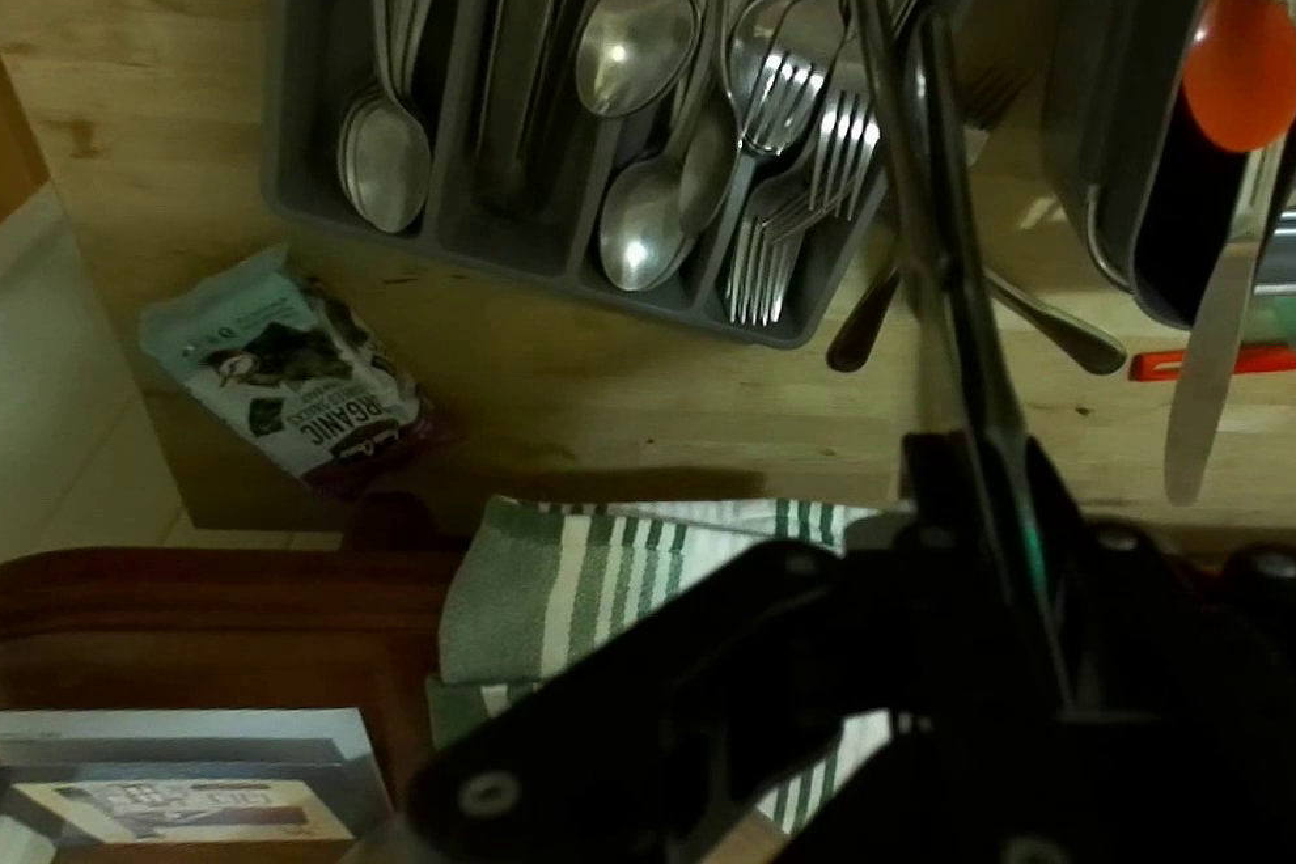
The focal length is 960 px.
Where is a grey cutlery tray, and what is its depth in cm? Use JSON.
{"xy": [525, 244], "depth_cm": 46.0}
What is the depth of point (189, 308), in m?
0.46
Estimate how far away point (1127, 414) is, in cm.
59.8
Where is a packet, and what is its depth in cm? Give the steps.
Position in the image: (263, 344)
Endpoints: (199, 283), (385, 469)
Apparent span = √((385 - 199)² + (469 - 283)²) = 263 px
True span ≈ 12.9 cm
Depth = focal length · true span / apparent span = 960 · 12.9 / 263 = 47.1 cm
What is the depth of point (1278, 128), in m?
0.27
